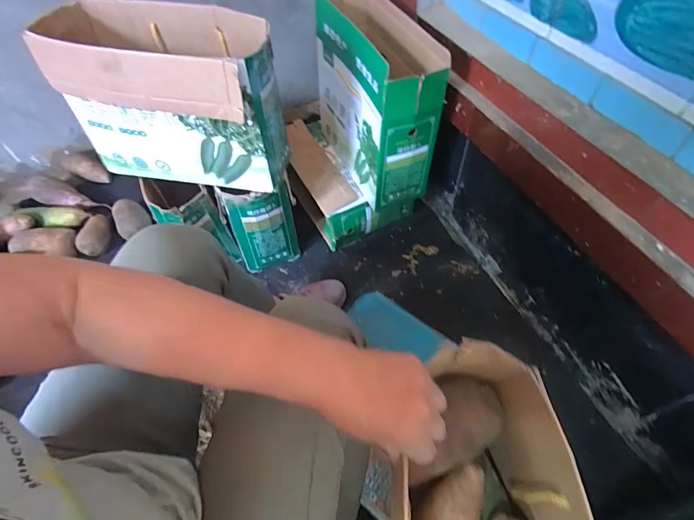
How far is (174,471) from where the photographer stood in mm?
361

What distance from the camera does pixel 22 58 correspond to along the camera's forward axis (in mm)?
876

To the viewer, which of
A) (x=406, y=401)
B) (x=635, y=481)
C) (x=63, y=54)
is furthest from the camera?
(x=635, y=481)

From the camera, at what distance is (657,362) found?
568 mm

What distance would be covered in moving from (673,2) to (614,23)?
0.227ft

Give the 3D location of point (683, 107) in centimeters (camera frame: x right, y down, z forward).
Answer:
(41.8, -19.0, 43.8)

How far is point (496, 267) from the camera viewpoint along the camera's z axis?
2.910ft

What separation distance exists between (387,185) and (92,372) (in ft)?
1.991

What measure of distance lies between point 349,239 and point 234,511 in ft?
2.437

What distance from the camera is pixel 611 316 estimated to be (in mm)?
621

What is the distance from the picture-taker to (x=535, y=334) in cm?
82.1

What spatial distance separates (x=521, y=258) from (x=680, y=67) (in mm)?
423

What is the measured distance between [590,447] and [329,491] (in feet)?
2.052

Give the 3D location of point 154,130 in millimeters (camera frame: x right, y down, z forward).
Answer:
(-320, -218, 646)

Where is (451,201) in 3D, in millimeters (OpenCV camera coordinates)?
(274, -154, 963)

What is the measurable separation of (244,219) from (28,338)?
56.0 centimetres

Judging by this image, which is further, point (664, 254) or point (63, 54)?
point (63, 54)

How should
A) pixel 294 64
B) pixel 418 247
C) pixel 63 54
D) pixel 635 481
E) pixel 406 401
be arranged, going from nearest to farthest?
pixel 406 401
pixel 63 54
pixel 635 481
pixel 418 247
pixel 294 64

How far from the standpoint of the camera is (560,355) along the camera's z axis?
2.530ft

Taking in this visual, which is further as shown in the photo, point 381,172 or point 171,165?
point 381,172

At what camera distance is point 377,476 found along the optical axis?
64.7 centimetres

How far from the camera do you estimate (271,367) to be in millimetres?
292
